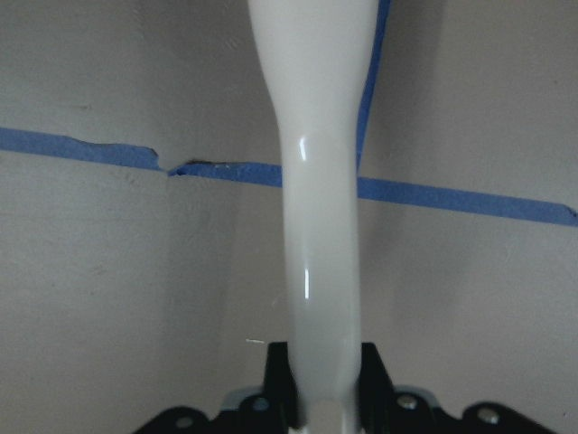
pixel (173, 201) depth (from camera): 19.2 centimeters
pixel (206, 123) distance to camera: 17.9 centimeters
distance camera to pixel (299, 310): 12.8 centimeters
pixel (173, 201) distance from pixel (10, 388): 15.0 centimeters
pixel (10, 388) depth value: 23.0 centimeters
pixel (81, 250) depth: 20.0 centimeters
d(pixel (206, 123), pixel (54, 273)): 10.8 centimeters
depth to pixel (54, 273): 20.5 centimeters
